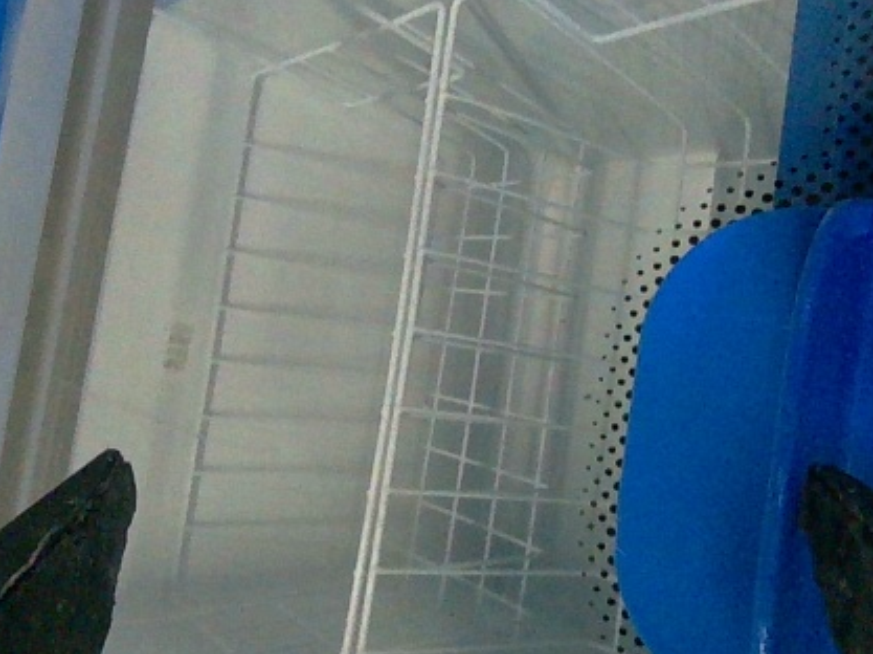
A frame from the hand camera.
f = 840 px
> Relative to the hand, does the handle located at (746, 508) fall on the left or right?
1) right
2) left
1
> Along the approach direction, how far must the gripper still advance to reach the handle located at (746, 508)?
0.2 in.
